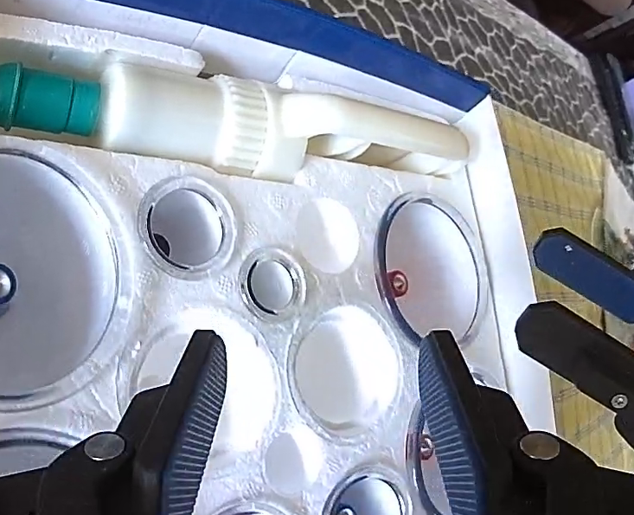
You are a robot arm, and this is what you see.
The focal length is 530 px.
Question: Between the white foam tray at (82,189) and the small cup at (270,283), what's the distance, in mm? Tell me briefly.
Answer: 69 millimeters or so.

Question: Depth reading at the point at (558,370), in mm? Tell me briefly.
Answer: 147 millimeters, roughly.

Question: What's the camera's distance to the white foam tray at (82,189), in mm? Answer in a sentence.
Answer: It's roughly 144 millimeters from the lens.

